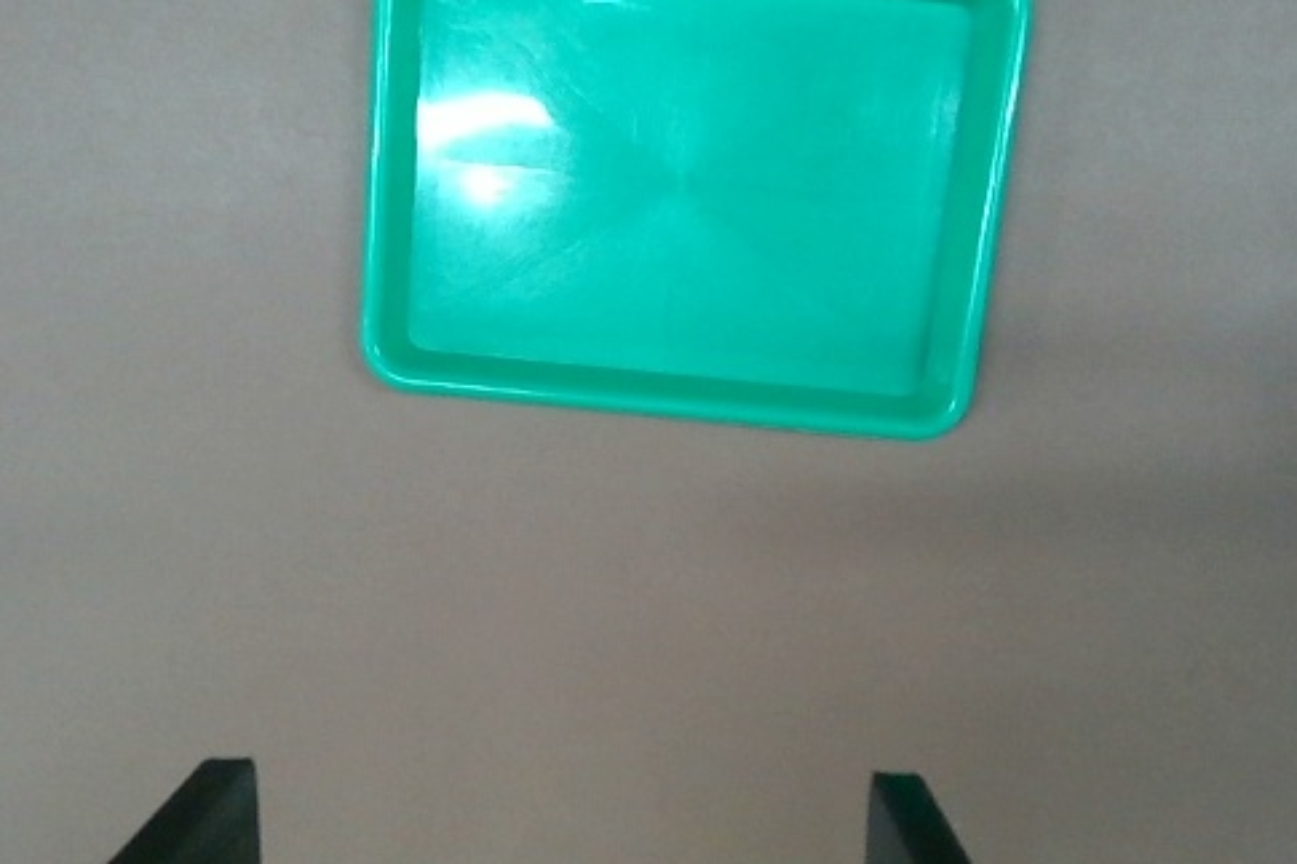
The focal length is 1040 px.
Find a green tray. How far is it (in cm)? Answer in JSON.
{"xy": [688, 188], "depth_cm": 57.1}
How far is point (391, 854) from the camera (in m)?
0.66
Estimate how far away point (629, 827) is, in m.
0.66
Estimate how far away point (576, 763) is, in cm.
64.6
